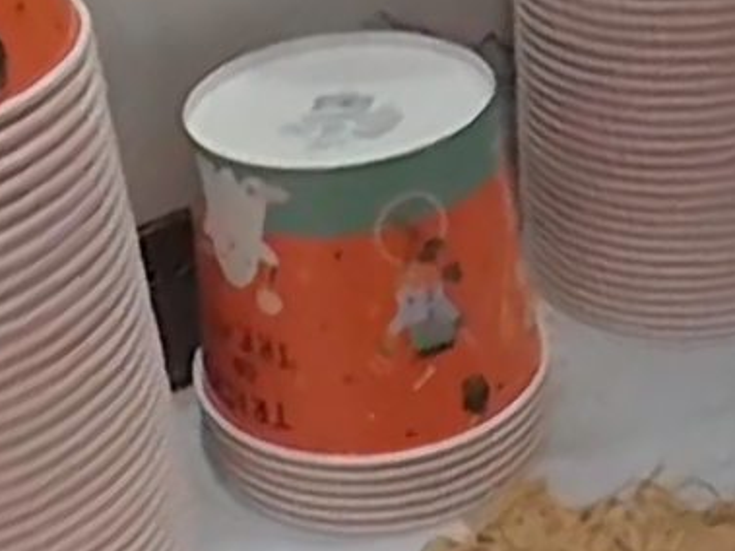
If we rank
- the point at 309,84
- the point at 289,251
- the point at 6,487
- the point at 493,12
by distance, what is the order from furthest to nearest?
the point at 493,12, the point at 309,84, the point at 289,251, the point at 6,487

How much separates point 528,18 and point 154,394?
10.80 inches

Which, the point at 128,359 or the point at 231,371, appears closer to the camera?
the point at 128,359

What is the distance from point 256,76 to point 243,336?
0.12 m

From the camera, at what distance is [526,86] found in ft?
2.29

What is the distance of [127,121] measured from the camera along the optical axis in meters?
0.77

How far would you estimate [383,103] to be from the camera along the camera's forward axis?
591 mm

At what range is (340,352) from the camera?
573 millimetres

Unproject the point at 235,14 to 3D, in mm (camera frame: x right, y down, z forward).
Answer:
(-70, -139, 744)

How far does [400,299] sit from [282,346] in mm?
54

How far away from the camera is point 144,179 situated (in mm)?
785

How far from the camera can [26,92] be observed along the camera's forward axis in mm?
433

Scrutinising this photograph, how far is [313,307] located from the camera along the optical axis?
0.56 m

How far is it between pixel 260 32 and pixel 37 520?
1.107 feet

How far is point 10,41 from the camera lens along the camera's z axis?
424 mm

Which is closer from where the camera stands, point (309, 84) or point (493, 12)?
point (309, 84)

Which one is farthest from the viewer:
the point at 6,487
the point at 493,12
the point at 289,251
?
the point at 493,12

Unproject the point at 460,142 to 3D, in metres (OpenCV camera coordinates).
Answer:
(0.038, -0.053, 0.561)

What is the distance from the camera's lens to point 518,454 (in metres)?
0.61

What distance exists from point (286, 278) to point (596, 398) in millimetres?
188

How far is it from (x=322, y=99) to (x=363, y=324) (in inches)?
4.14

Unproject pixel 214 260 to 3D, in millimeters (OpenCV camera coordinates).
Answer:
(-63, -6, 576)
